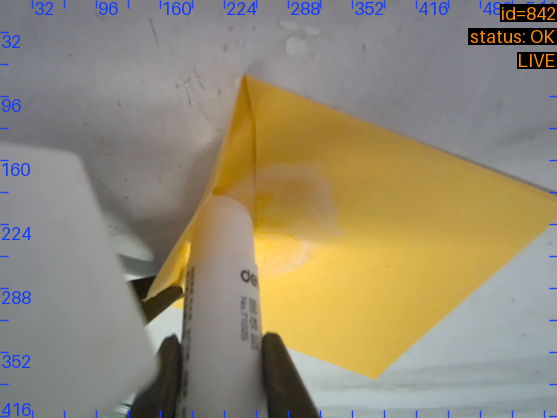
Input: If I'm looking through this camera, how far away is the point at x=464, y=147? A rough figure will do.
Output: 10 centimetres
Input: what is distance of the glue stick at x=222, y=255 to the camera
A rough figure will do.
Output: 10 centimetres
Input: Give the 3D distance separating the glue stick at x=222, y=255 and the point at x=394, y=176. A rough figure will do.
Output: 6 centimetres
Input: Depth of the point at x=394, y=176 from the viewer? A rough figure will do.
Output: 11 centimetres
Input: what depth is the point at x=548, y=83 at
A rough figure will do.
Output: 9 centimetres
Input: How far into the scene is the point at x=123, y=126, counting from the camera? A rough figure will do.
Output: 9 centimetres
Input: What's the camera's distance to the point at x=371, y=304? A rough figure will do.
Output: 15 centimetres
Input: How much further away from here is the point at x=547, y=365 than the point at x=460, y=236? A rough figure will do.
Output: 5 centimetres
